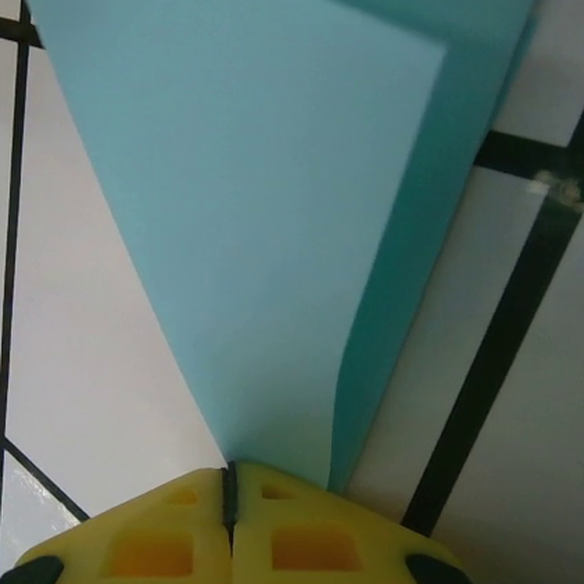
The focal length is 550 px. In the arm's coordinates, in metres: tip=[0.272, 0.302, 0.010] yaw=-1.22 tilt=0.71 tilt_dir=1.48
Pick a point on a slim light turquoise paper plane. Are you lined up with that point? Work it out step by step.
Slim light turquoise paper plane: pixel (280, 119)
Where the gripper would land if it went straight down: (240, 492)
Gap right in the picture ≈ 0.011 m
Gap up in the picture ≈ 0.061 m
Picture right, in the arm's axes = (cos(yaw), sin(yaw)) = (cos(-1.22), sin(-1.22)) = (0.344, -0.939)
Picture up, in the arm's axes = (-sin(yaw), cos(yaw)) = (0.939, 0.344)
Move = gap right × picture right + gap up × picture up = 0.011 × (0.344, -0.939) + 0.061 × (0.939, 0.344) = (0.061, 0.011) m
Goal = tip + move = (0.272, 0.302) + (0.061, 0.011) = (0.333, 0.313) m
Length of the move = √(0.061² + 0.011²) = 0.062 m
Lined up (within 0.02 m)? 0.062 ≥ 0.02, so no
